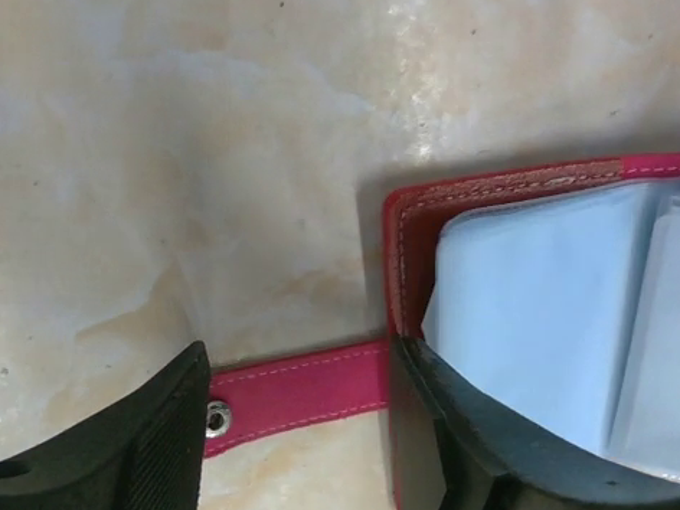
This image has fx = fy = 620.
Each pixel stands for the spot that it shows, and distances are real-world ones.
pixel [517, 231] ↔ pixel [205, 10] distance: 8 cm
pixel [460, 441] ↔ pixel [450, 273] distance: 5 cm
pixel [173, 124] ↔ pixel [634, 140] distance: 11 cm
pixel [517, 231] camera distance: 14 cm
